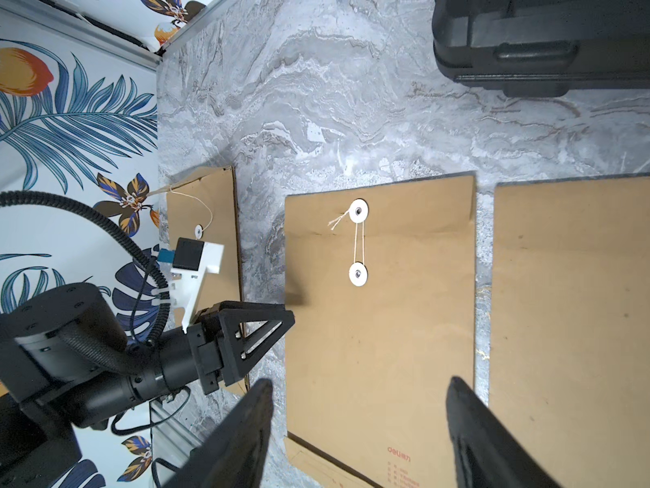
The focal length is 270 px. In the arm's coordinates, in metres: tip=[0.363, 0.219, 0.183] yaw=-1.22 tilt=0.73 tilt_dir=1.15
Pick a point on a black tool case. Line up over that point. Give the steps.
Black tool case: pixel (528, 48)
Going straight down, the gripper lands at: (469, 305)
Offset right in the picture ≈ 0.048 m
Offset up in the picture ≈ 0.156 m
Picture right, in the arm's axes = (cos(yaw), sin(yaw)) = (cos(-1.22), sin(-1.22)) = (0.344, -0.939)
Picture up, in the arm's axes = (-sin(yaw), cos(yaw)) = (0.939, 0.344)
Move = offset right · picture right + offset up · picture up = 0.048 · (0.344, -0.939) + 0.156 · (0.939, 0.344) = (0.163, 0.009) m
New position = tip + move = (0.363, 0.219) + (0.163, 0.009) = (0.526, 0.228) m
Distance to move = √(0.163² + 0.009²) = 0.163 m
Lined up before the move (within 0.02 m)? 0.163 ≥ 0.02, so no
